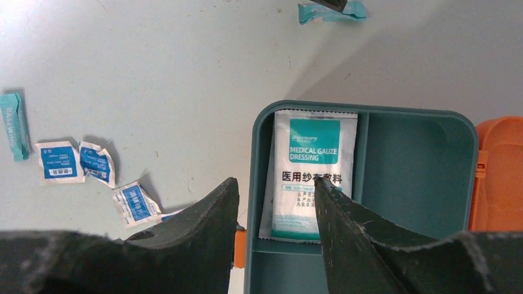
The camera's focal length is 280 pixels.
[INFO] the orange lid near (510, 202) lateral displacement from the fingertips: Right by 8.6 inches
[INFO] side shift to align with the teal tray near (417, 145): Right by 4.3 inches
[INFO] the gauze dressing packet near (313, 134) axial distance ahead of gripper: 2.1 inches
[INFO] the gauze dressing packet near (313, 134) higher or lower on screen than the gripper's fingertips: Higher
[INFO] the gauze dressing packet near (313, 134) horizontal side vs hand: Right
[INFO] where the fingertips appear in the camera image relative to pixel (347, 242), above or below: Above
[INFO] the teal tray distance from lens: 8.4 inches
